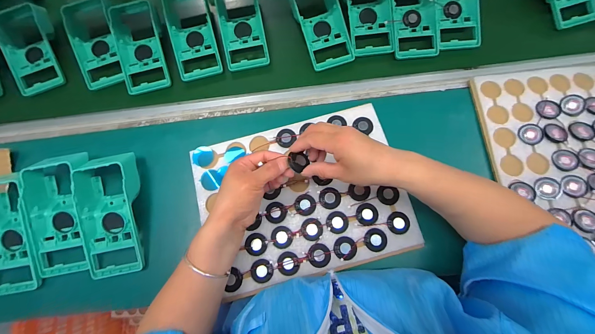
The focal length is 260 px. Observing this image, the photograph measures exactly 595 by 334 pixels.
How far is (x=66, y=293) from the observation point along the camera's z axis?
433 mm

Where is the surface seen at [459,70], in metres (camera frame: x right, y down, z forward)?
(0.305, -0.182, 0.496)

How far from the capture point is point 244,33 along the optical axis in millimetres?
515

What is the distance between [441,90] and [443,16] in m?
0.154

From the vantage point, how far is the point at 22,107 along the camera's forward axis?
21.82 inches

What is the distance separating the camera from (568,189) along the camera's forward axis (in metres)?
0.407

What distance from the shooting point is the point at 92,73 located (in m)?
0.516

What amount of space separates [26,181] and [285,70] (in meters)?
0.469

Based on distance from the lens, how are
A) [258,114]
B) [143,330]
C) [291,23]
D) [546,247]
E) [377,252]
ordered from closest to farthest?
[546,247] < [143,330] < [377,252] < [258,114] < [291,23]

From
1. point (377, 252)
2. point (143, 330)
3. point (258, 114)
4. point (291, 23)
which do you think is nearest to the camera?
point (143, 330)

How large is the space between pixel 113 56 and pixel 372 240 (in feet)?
1.933

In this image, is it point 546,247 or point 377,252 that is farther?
point 377,252

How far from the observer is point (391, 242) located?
15.78 inches

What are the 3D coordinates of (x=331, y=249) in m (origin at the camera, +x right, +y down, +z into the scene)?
(0.052, 0.126, 0.399)

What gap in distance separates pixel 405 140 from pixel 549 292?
0.278m

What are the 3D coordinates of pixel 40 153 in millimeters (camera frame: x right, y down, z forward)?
(-469, -25, 479)

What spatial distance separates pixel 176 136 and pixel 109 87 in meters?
0.188

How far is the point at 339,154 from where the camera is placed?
300 mm

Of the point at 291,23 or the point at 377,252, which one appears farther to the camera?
the point at 291,23

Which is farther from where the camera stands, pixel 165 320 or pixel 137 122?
pixel 137 122

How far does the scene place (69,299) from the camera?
17.23 inches

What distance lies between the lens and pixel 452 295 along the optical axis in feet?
0.914

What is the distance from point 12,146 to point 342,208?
595mm
